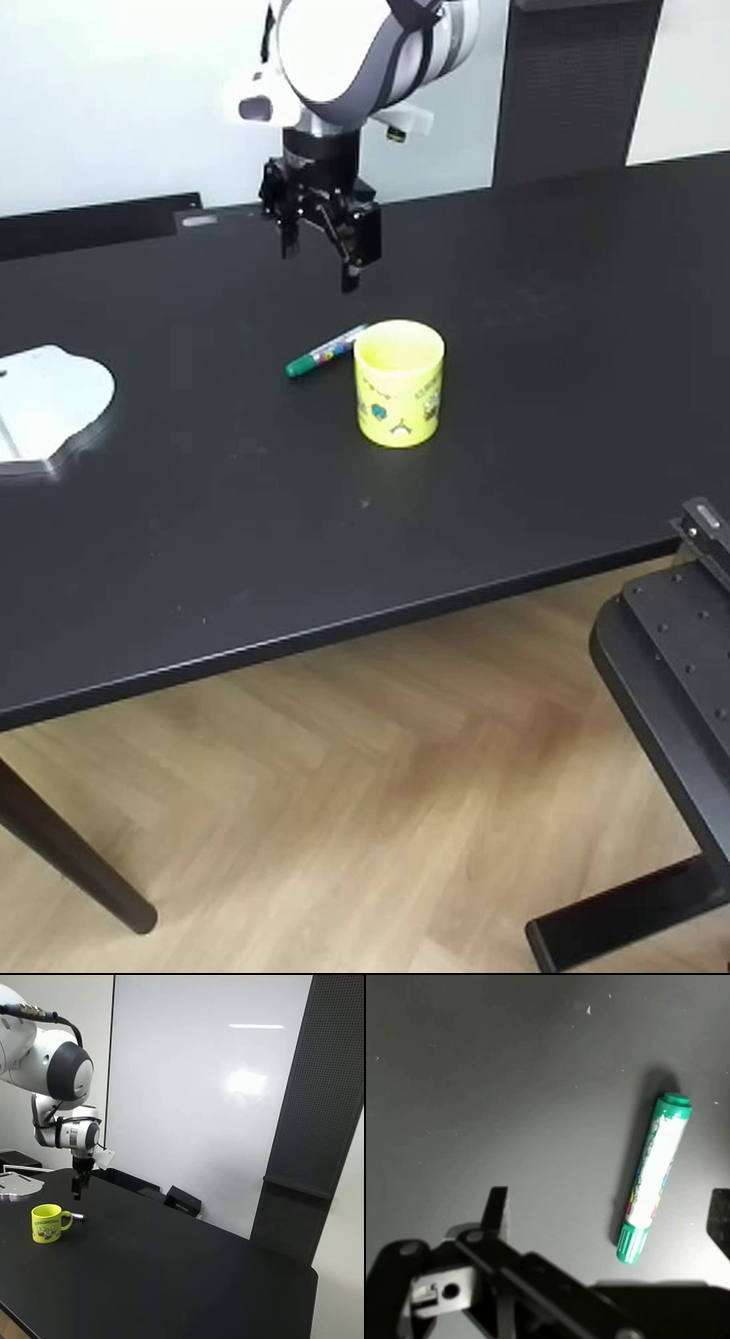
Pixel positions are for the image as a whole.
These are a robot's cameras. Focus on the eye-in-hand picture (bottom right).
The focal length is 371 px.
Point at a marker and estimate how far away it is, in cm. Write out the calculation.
Pixel: (654, 1169)
Endpoints: (635, 1173), (665, 1182)
Apparent size = √((665 − 635)² + (1182 − 1173)²) = 31 px
Actual size ≈ 1.9 cm
Distance from the camera = focal length × actual size / apparent size = 371 × 1.9 / 31 = 22.7 cm
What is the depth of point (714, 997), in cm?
19.9
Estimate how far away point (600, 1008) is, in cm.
20.6
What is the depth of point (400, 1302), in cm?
8.7
